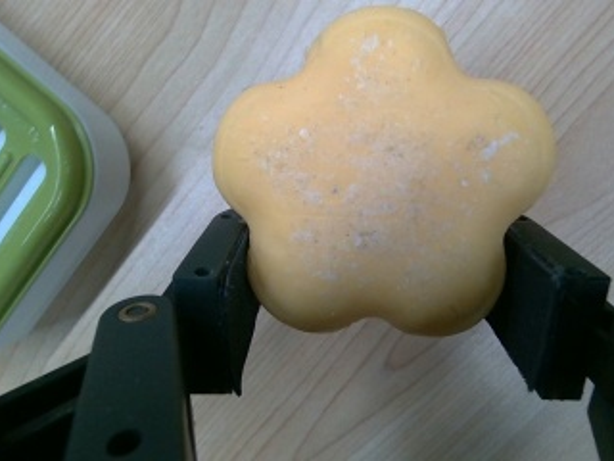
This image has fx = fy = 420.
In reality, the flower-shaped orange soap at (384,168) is 6 centimeters wide.
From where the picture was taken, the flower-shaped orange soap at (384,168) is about 7 centimeters away.
